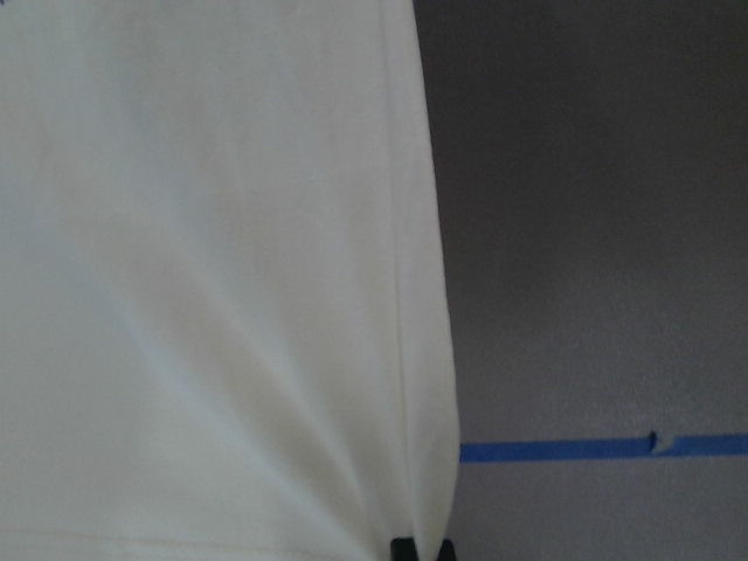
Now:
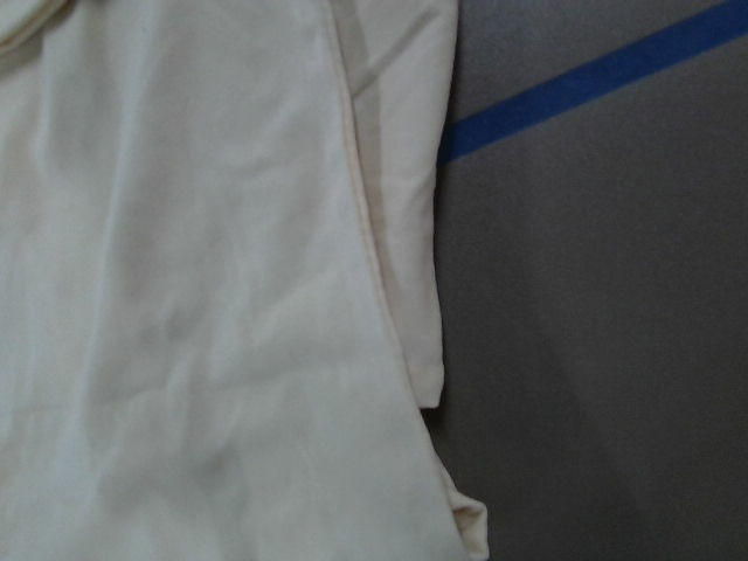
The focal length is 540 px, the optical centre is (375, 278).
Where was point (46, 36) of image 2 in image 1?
out of view
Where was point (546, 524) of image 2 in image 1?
out of view
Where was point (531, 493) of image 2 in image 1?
out of view
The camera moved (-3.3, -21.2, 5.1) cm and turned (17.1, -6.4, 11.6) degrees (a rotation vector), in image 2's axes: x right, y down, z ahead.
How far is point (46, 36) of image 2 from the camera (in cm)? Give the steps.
In image 1: out of view, so can't triangulate
Estimated depth ≈ 18.1 cm
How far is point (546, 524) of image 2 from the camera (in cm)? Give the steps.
In image 1: out of view, so can't triangulate
Estimated depth ≈ 15.8 cm
